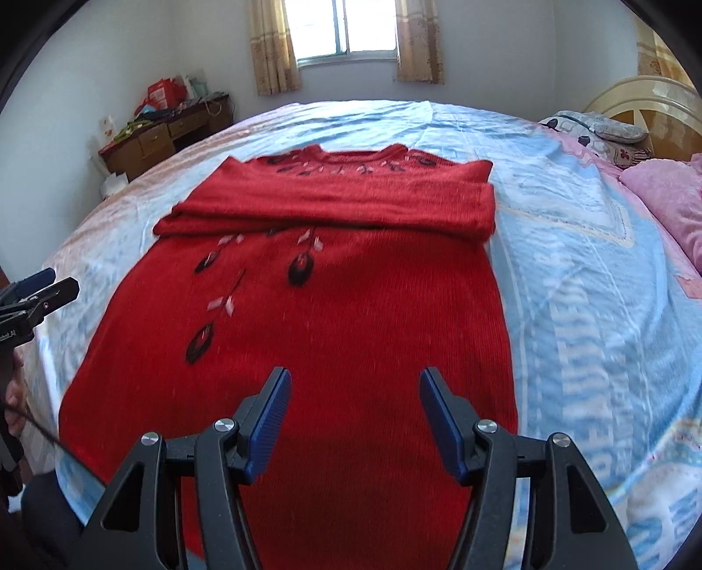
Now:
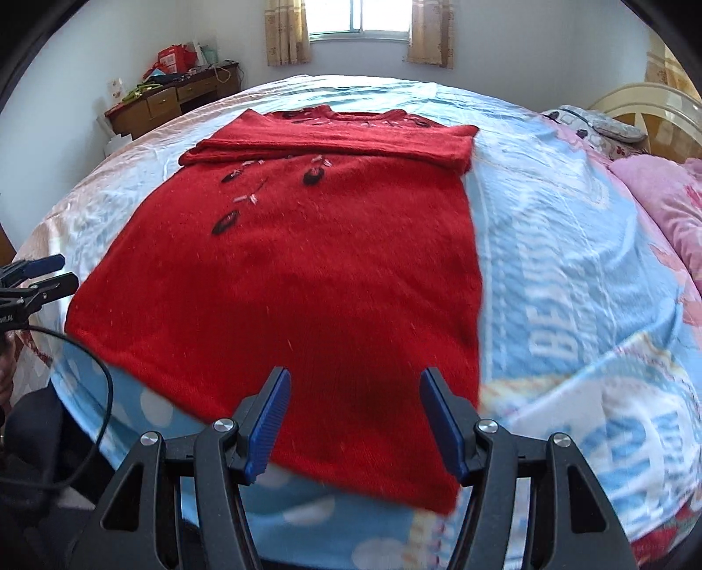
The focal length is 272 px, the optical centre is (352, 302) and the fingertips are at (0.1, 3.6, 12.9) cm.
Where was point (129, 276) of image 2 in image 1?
[109, 392]
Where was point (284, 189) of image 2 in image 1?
[266, 290]
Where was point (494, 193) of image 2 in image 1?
[523, 261]
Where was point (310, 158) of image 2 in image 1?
[297, 235]
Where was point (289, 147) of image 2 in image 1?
[270, 218]
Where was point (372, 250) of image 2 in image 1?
[381, 393]
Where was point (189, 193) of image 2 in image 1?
[161, 284]
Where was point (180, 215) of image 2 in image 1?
[152, 319]
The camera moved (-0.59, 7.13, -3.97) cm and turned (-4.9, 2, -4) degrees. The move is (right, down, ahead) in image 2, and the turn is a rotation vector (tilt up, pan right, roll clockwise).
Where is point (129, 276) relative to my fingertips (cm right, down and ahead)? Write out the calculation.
In image 1: (109, 392)
Lens distortion: too large to triangulate
Depth ≈ 17.7 cm
Right of the camera ≈ -19.5 cm
Down from the camera ≈ -2.3 cm
From the fingertips = (right, down, depth) − fingertips = (-19.5, -2.3, 17.7) − (0.1, 3.6, 12.9) = (-19.6, -5.9, 4.8) cm
Would closing now pinch that exact spot? no
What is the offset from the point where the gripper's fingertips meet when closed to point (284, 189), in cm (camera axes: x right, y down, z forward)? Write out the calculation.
In image 1: (266, 290)
Lens distortion: too large to triangulate
Depth ≈ 21.9 cm
Right of the camera ≈ -6.0 cm
Down from the camera ≈ -9.9 cm
From the fingertips = (right, down, depth) − fingertips = (-6.0, -9.9, 21.9) − (0.1, 3.6, 12.9) = (-6.1, -13.5, 9.0) cm
Would closing now pinch that exact spot? no
